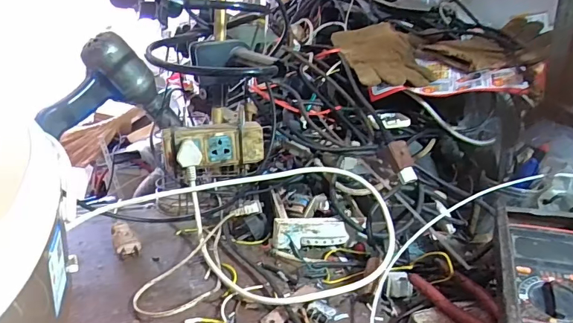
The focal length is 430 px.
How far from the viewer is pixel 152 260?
54.3 cm

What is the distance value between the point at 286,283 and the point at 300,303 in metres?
0.041

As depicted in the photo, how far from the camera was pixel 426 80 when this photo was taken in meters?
0.760

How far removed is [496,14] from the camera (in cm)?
105.7

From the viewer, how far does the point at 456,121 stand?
2.696 ft

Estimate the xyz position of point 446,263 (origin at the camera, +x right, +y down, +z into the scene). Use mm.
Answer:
(186, 119, 506)

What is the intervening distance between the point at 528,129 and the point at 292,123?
1.379 feet

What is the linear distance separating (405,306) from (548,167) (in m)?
0.301

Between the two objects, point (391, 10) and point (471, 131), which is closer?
point (471, 131)

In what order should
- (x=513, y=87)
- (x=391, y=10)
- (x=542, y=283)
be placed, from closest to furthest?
(x=542, y=283)
(x=513, y=87)
(x=391, y=10)

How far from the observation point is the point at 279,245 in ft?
1.926

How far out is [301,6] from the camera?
1.066 m

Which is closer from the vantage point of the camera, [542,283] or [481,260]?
[542,283]

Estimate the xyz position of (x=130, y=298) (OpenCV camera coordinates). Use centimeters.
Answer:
(-17.1, 14.9, 47.4)

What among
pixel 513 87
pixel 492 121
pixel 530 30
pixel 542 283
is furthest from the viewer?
pixel 530 30

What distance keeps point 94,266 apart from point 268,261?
0.695ft

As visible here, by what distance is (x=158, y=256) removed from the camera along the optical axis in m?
0.551

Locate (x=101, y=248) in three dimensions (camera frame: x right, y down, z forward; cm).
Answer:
(-23.7, 11.2, 55.5)

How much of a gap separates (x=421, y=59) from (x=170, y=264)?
2.006ft

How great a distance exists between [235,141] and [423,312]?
12.43 inches

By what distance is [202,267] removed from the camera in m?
0.538

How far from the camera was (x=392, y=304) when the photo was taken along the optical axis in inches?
20.06

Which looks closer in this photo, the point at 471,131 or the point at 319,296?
the point at 319,296
